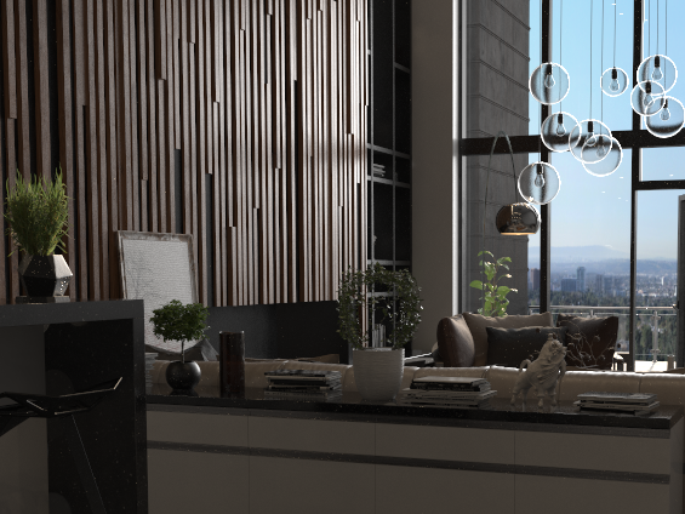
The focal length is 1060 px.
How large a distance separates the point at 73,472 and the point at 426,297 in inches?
298

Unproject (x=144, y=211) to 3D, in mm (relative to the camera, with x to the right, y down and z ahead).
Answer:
(-1122, -251, 6191)

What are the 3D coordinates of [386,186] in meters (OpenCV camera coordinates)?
(0.41, -0.66, 10.03)

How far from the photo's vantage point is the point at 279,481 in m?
4.35

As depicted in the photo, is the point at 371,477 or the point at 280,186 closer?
the point at 371,477

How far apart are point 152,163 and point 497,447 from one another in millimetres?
3105

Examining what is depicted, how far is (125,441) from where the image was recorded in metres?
2.88

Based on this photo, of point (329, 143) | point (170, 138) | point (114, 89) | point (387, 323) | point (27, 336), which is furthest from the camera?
point (387, 323)

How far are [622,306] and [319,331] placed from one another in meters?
3.04

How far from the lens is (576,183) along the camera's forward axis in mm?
10016

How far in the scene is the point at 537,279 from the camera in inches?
400

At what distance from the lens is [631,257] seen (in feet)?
31.8

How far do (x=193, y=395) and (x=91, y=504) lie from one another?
1962mm

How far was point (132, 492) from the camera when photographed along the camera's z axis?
9.40ft

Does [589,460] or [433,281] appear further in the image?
[433,281]

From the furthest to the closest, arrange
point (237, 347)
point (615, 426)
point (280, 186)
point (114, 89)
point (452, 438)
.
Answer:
point (280, 186) → point (114, 89) → point (237, 347) → point (452, 438) → point (615, 426)

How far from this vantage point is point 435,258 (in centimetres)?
1032

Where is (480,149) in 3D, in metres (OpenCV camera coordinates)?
(1.34, -1.03, 10.32)

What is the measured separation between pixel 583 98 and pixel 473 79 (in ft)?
3.66

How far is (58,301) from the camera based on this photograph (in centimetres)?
273

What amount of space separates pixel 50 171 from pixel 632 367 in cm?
606

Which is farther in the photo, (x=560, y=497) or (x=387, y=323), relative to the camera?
(x=387, y=323)

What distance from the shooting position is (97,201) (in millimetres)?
5826
